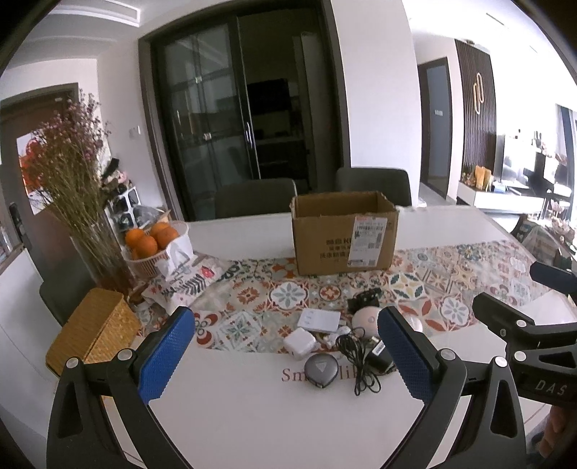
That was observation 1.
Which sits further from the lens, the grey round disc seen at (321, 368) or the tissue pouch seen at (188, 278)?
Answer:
tissue pouch
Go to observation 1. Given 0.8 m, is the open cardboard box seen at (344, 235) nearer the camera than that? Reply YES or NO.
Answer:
YES.
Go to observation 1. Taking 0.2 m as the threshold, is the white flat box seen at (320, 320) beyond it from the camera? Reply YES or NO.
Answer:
YES.
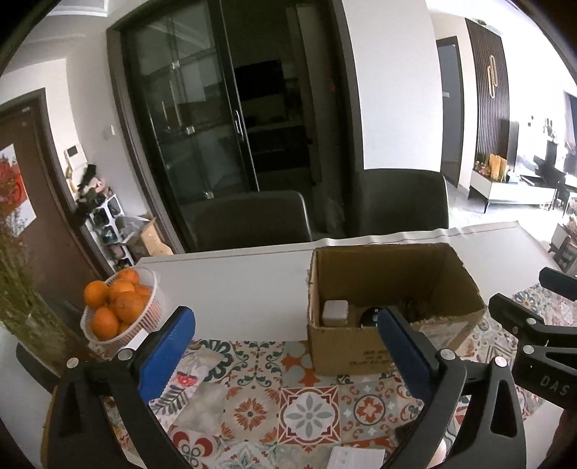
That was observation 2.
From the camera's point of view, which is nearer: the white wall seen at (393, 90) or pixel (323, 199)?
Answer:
white wall seen at (393, 90)
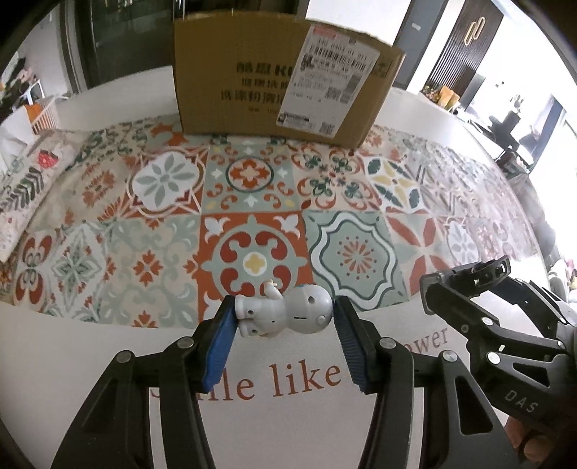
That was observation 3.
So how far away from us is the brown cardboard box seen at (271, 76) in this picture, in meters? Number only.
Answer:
0.174
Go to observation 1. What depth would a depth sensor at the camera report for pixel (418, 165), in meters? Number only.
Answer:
1.463
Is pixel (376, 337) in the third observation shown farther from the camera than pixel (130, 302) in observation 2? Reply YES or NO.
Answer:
NO.
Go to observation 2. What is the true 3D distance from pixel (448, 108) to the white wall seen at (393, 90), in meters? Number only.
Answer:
2.601
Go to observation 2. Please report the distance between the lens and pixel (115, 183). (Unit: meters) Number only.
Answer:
1.346
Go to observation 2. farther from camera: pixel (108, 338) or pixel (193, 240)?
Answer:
pixel (193, 240)
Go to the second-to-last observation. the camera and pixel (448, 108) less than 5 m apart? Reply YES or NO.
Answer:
YES.
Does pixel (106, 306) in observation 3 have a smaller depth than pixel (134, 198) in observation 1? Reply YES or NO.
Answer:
YES.
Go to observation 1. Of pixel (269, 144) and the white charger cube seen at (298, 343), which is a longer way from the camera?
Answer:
pixel (269, 144)
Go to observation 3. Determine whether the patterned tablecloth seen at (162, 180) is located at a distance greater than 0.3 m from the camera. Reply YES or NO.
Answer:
NO.
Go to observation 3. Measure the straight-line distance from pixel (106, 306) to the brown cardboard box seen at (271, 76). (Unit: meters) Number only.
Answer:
0.261
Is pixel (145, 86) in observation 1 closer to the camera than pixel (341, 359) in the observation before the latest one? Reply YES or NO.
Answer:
NO.
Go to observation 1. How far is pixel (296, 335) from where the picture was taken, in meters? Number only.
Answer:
0.361
